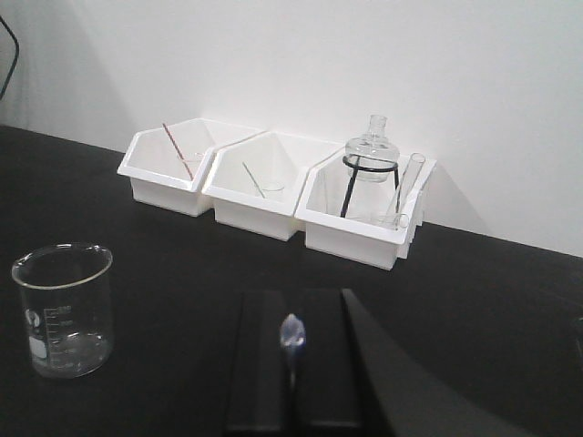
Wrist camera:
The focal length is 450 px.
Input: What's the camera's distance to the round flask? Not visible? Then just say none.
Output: The camera is separated from the round flask by 64.6 centimetres.
